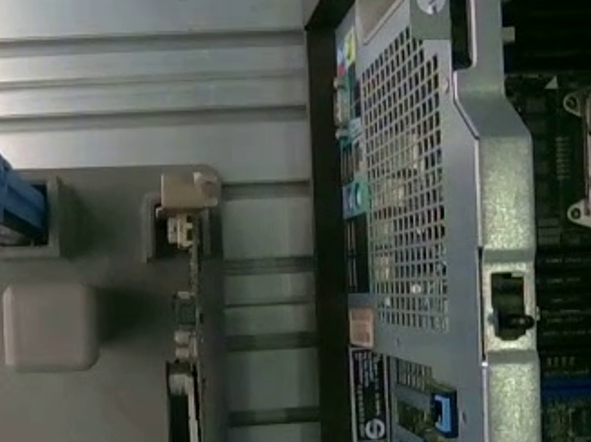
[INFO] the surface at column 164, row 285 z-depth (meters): 0.364
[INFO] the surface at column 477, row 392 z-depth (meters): 0.221
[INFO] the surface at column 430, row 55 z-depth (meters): 0.257
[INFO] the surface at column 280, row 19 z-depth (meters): 0.392
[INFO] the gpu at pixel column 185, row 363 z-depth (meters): 0.294
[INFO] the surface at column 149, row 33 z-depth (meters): 0.381
